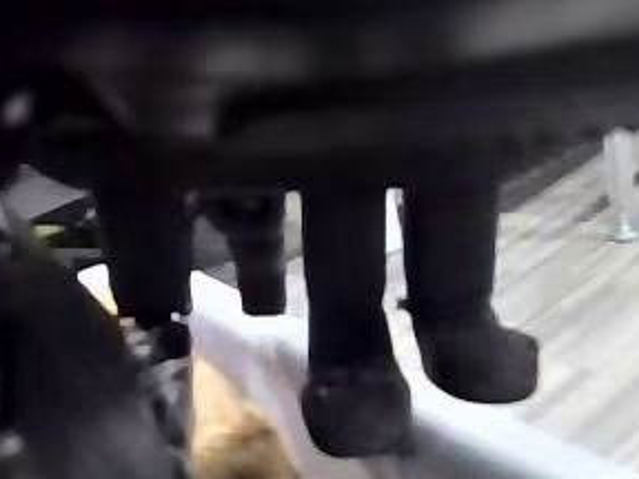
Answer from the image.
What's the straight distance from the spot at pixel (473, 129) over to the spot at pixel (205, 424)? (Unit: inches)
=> 3.4 in
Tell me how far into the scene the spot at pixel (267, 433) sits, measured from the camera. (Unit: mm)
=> 130 mm
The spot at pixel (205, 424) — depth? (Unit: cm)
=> 12.9 cm
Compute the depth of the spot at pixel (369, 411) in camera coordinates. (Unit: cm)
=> 10.8 cm
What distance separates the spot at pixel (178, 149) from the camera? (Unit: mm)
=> 62 mm
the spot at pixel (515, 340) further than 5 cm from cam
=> Yes
